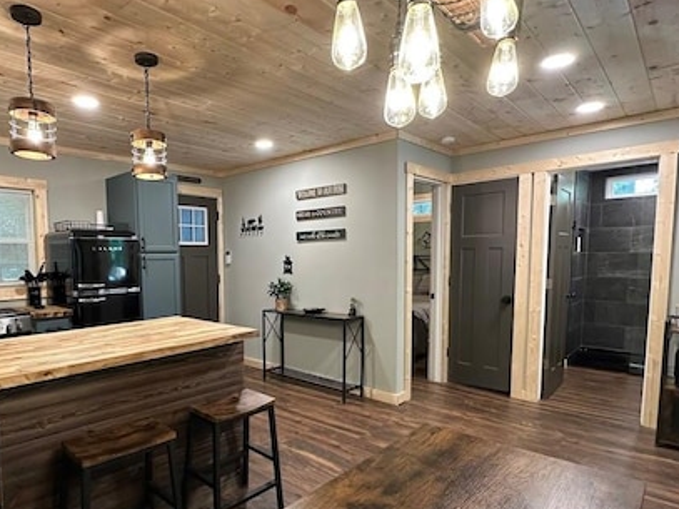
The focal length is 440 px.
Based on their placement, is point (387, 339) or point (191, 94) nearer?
point (191, 94)

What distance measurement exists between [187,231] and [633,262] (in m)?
5.45

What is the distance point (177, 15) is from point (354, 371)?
3496 millimetres

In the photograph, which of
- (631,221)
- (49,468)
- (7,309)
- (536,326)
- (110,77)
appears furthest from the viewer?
(631,221)

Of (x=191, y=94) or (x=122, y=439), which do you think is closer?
(x=122, y=439)

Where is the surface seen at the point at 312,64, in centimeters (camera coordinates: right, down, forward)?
(-19, -109, 268)

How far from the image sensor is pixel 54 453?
164cm

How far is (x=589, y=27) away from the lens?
2.50 metres

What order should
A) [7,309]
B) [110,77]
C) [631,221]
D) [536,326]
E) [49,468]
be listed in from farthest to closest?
[631,221] > [536,326] > [7,309] > [110,77] > [49,468]

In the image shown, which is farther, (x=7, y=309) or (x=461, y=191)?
(x=461, y=191)

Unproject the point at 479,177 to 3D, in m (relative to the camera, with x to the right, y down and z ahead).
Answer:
(1.34, -0.74, 4.84)

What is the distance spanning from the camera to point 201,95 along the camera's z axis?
3.05 m

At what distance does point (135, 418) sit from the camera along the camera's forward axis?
1.96 metres

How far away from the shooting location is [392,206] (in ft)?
13.8

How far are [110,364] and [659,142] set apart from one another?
4.30 meters

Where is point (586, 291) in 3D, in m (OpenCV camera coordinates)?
(3.09, 0.53, 6.30)

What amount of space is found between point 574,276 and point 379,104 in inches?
155

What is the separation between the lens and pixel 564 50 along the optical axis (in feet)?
8.98

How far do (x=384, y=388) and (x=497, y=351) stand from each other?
50.4 inches

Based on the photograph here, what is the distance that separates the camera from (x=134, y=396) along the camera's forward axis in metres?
1.97

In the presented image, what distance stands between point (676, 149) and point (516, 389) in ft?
7.72

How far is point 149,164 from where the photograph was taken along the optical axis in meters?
2.45

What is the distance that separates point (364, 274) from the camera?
14.5ft
